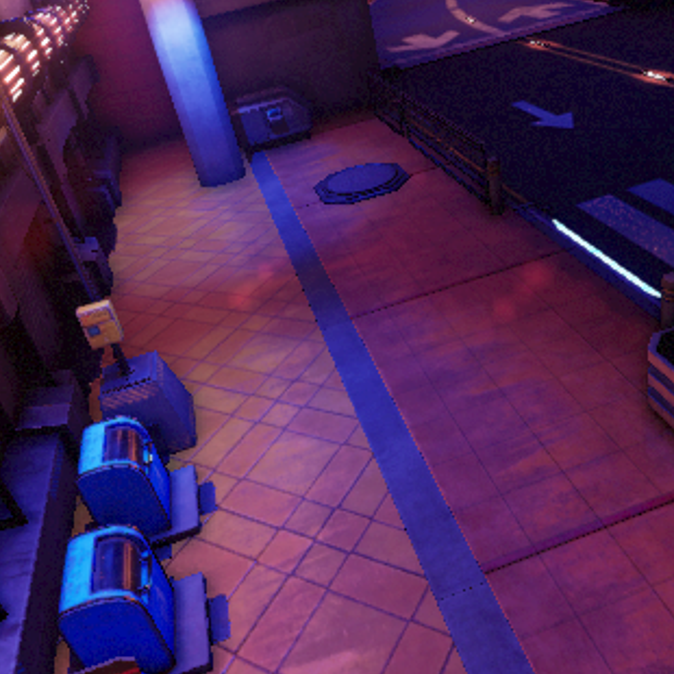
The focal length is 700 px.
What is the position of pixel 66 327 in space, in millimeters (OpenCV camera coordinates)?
(-4660, -223, 12315)

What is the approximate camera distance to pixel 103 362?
37.1 ft

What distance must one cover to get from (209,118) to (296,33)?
471cm

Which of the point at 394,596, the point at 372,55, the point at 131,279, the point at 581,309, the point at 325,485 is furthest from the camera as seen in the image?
the point at 372,55

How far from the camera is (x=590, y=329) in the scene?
918 cm

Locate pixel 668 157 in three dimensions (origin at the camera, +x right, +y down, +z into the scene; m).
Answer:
(6.70, -3.65, 13.49)

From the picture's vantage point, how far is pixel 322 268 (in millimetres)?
12293

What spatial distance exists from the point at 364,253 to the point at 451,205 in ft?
7.29

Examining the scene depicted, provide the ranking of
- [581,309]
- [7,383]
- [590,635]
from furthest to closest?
[581,309]
[7,383]
[590,635]

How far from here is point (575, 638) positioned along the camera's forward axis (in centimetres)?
586

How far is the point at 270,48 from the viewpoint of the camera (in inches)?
755

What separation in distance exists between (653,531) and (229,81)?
55.3 ft

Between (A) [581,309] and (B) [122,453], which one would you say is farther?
(A) [581,309]

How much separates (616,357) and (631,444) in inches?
60.4

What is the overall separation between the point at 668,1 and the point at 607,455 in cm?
2344

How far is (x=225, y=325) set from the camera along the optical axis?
11.4 m

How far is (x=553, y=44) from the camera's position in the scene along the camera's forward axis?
22.8 m

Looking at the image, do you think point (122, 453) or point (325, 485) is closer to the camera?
point (122, 453)

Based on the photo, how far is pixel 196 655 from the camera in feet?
21.1

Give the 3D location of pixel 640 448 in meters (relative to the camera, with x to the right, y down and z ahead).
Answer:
(3.23, 1.16, 7.32)

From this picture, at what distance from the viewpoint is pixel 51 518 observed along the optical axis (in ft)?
25.5

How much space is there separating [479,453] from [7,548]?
16.2 feet

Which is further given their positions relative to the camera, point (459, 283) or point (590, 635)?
point (459, 283)
